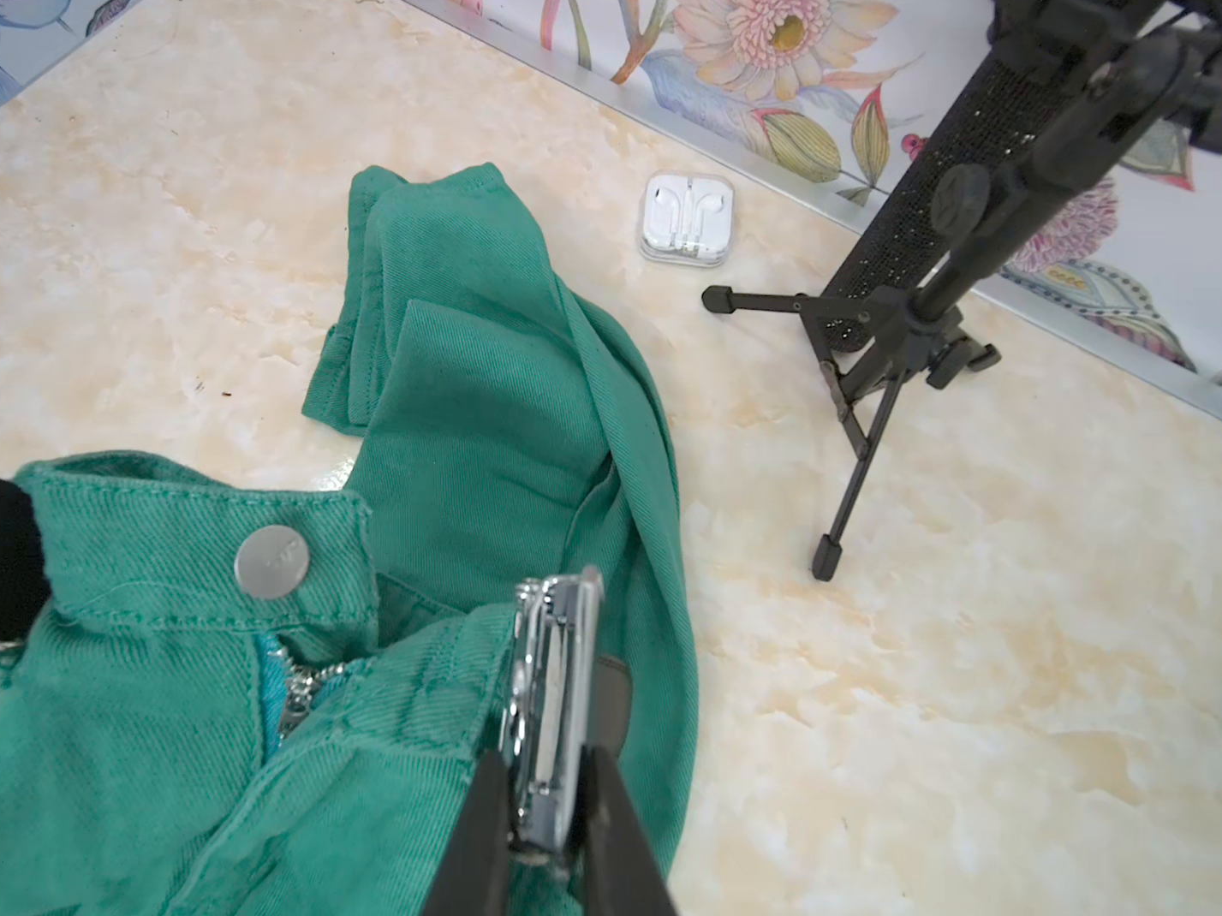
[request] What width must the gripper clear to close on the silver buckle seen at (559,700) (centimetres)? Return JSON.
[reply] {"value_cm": 1.4}
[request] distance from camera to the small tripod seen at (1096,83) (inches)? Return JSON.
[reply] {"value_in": 6.6}
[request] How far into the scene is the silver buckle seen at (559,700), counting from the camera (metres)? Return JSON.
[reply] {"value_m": 0.089}
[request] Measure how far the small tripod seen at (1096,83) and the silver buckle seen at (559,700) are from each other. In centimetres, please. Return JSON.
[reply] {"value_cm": 22.5}
